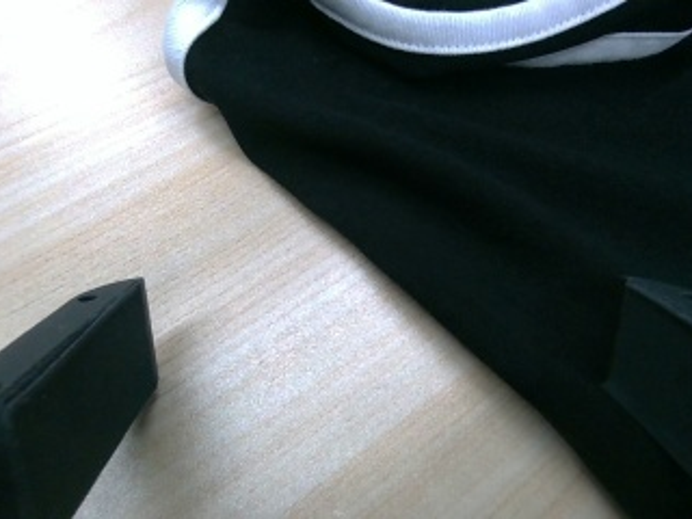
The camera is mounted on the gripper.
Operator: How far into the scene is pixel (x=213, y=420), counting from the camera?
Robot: 9.6 cm
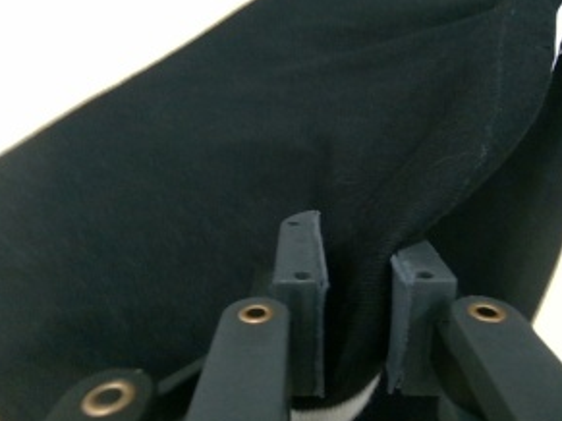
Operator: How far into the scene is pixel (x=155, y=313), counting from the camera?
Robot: 15.1 cm
